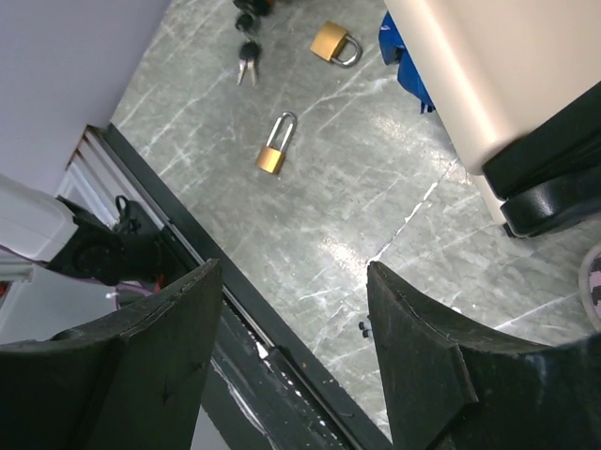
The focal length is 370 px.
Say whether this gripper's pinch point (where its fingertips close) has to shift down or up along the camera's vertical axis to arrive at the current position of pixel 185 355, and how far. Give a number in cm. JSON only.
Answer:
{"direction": "down", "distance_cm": 1.9}

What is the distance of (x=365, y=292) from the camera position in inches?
14.36

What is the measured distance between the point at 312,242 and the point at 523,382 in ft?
1.17

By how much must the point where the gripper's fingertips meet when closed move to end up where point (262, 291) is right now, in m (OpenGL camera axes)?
(-0.047, -0.060, -0.278)

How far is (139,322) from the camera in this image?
85 mm

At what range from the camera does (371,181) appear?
0.37m

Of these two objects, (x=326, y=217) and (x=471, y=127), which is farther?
(x=326, y=217)

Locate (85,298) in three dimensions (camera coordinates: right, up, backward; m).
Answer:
(-0.362, -0.124, -0.599)

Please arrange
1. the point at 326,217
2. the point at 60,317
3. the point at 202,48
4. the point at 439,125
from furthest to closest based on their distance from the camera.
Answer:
the point at 60,317, the point at 202,48, the point at 326,217, the point at 439,125

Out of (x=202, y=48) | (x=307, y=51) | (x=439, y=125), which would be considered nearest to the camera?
(x=439, y=125)

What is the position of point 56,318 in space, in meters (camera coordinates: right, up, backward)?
(-0.437, -0.166, -0.637)

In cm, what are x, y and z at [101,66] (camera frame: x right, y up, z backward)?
(-33.3, 25.4, -59.1)

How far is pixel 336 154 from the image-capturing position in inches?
15.59

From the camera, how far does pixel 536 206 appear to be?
10.7 cm

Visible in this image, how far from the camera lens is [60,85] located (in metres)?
0.57

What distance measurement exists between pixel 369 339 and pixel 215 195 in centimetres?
26.3

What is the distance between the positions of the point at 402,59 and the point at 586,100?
0.651 feet

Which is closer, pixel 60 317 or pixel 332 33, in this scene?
pixel 332 33

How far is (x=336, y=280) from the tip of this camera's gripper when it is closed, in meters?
0.24

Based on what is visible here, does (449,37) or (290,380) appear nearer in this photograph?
(449,37)

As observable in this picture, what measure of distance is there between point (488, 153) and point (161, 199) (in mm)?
502

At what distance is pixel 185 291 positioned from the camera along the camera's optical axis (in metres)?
0.11

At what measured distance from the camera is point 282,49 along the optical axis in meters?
0.45

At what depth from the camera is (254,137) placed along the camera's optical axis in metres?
0.46

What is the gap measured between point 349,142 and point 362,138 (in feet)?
0.05

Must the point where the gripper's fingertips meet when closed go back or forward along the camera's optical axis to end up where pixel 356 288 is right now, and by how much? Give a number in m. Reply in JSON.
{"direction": "forward", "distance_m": 0.221}

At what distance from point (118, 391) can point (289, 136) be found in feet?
1.25
